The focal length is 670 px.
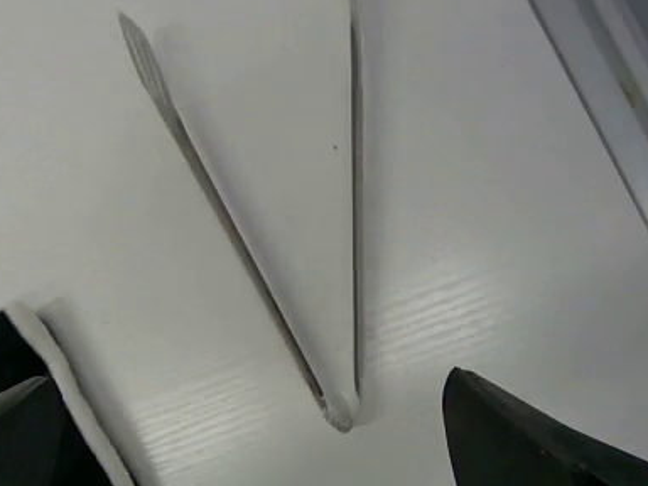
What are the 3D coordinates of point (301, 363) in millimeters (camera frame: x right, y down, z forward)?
(-13, 67, 366)

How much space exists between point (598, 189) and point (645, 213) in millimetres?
28

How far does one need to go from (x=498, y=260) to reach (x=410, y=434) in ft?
0.344

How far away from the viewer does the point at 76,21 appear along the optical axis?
0.423 meters

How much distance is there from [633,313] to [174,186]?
0.860ft

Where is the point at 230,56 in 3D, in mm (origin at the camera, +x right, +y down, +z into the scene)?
(-57, -111, 406)

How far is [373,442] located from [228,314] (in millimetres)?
108

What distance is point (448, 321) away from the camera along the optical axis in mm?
364

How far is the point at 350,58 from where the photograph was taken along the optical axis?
397mm

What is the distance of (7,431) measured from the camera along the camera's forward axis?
0.374ft

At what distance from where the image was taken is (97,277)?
0.391 m

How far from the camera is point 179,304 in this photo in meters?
0.382

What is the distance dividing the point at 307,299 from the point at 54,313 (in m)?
0.154

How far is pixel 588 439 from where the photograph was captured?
0.104 metres

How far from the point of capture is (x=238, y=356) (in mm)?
373

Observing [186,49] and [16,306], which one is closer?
[16,306]

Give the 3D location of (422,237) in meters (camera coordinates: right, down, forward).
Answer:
(0.054, -0.003, 0.374)

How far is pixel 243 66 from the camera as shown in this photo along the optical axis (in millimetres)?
404

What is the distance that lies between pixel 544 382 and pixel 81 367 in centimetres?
26.0

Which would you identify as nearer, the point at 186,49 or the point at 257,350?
the point at 257,350
